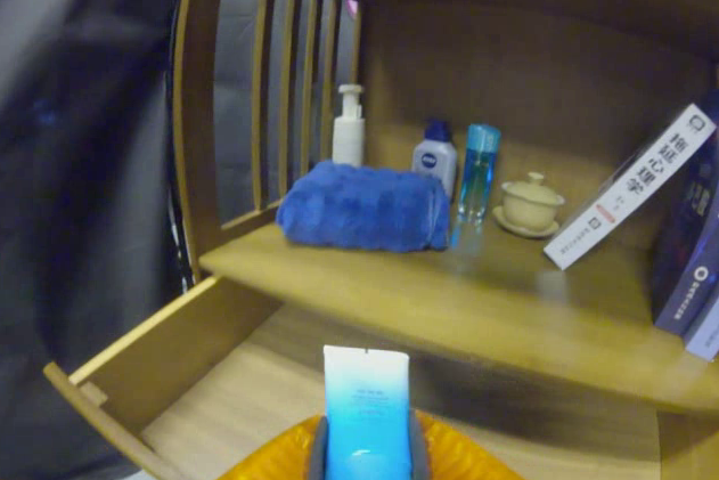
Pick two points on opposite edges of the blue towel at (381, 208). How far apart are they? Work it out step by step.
Physical size ≈ 15.6 cm
Edges: (284, 200), (448, 214)
Apparent size = √((448 − 284)² + (214 − 200)²) = 165 px
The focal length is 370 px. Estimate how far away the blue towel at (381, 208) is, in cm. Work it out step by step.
Distance = focal length × physical size / apparent size = 370 × 15.6 / 165 = 35.0 cm
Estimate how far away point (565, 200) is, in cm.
46.5
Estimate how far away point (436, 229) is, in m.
0.350
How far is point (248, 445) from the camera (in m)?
0.279
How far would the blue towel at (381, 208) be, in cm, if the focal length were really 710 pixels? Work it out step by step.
Distance = focal length × physical size / apparent size = 710 × 15.6 / 165 = 67.1 cm
